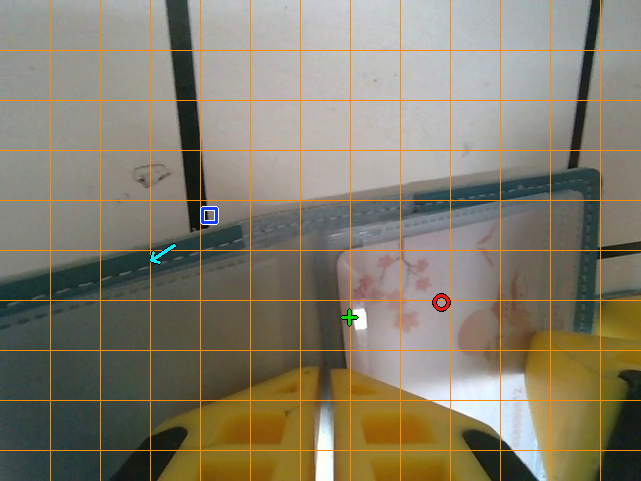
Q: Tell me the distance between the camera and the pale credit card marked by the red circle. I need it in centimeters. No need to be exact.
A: about 10 centimeters
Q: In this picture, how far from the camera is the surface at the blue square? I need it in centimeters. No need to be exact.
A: about 8 centimeters
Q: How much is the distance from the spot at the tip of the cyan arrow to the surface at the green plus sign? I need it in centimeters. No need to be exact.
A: about 4 centimeters
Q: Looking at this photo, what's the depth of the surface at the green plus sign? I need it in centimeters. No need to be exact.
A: about 9 centimeters
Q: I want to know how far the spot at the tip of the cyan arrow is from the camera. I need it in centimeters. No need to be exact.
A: about 8 centimeters
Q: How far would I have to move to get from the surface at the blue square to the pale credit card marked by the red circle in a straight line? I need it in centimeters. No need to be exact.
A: about 6 centimeters
